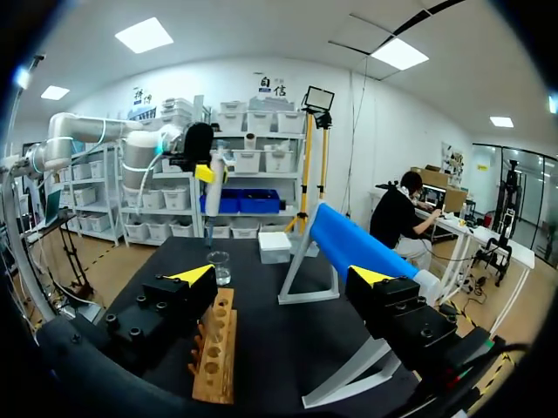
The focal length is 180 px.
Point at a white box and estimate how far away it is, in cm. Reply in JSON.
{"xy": [274, 244], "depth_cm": 62.5}
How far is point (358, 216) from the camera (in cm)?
271.9
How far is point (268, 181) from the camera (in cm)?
243.3
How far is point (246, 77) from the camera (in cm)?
204.0
